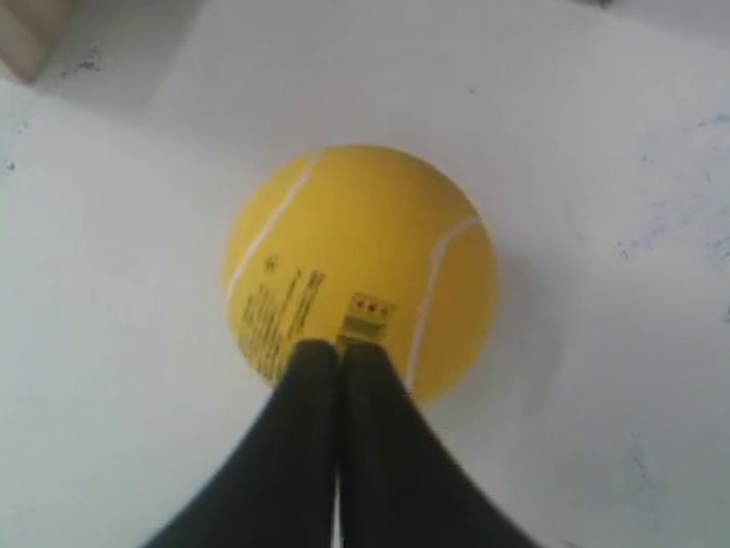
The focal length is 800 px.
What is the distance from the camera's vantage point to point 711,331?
0.205 metres

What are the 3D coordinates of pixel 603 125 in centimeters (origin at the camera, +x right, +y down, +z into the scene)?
(6.5, -4.1, 22.1)

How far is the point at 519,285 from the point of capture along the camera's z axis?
8.21 inches

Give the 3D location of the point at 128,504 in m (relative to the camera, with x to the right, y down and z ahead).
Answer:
(-0.056, 0.054, 0.194)

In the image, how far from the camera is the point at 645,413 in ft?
0.655

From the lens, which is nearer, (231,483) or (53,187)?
(231,483)

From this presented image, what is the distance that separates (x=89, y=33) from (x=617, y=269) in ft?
0.528

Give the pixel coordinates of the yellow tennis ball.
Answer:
(362, 256)

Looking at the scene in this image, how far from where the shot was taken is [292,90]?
0.224 m

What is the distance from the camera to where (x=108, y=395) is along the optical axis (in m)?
0.201

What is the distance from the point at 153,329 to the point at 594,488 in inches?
4.49

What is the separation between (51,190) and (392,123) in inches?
3.71

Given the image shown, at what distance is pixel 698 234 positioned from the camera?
21.2 cm

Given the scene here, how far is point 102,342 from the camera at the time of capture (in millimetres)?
204

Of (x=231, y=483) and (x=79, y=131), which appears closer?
(x=231, y=483)

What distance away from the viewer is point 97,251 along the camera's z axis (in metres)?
0.211

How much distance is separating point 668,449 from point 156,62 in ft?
0.553
